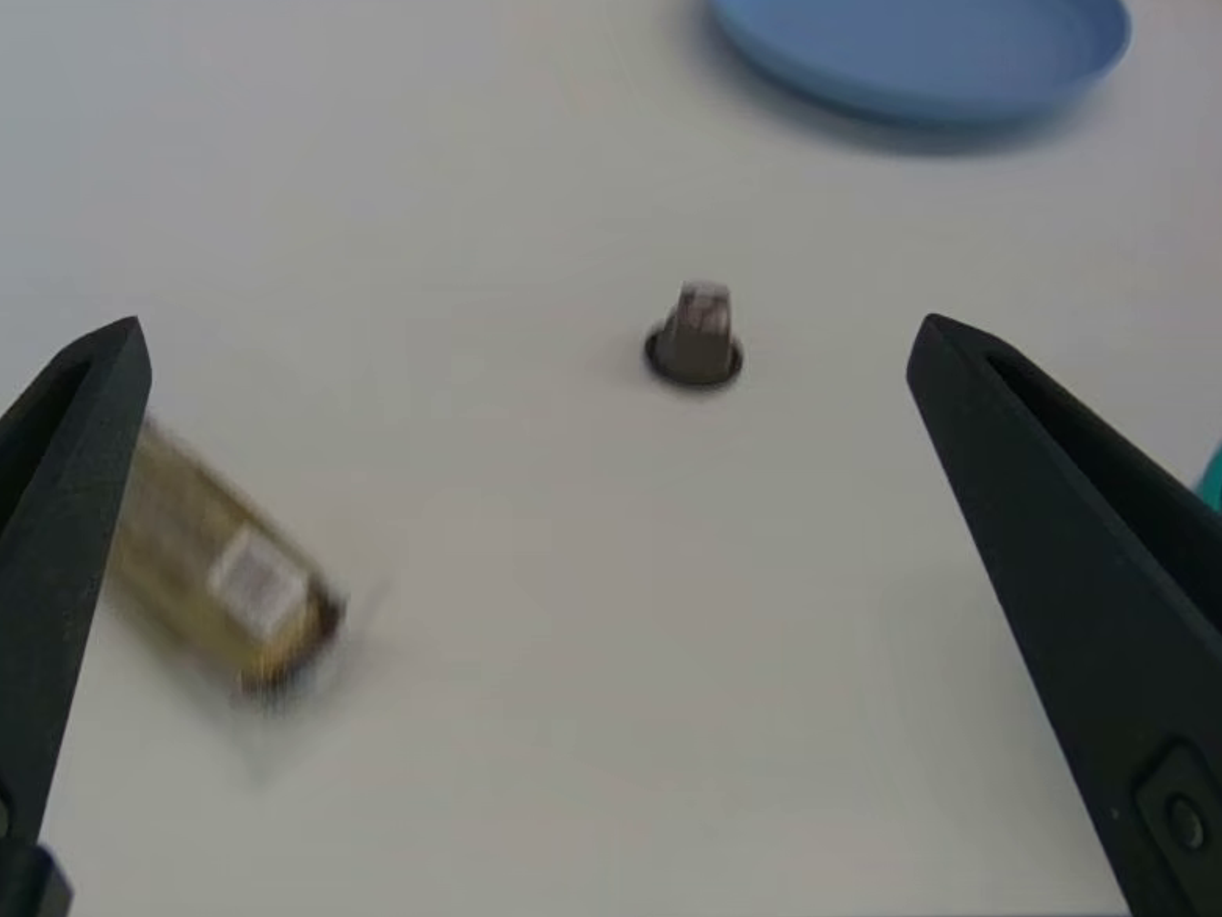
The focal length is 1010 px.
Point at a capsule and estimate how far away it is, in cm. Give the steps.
Pixel: (697, 336)
Endpoints: (679, 292), (701, 390)
Apparent span = √((701 - 679)² + (390 - 292)²) = 100 px
Actual span ≈ 3.6 cm
Depth = focal length × actual span / apparent span = 1010 × 3.6 / 100 = 36.4 cm
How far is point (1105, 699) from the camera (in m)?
0.084
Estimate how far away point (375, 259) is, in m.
0.395
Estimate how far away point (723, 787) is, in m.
0.262
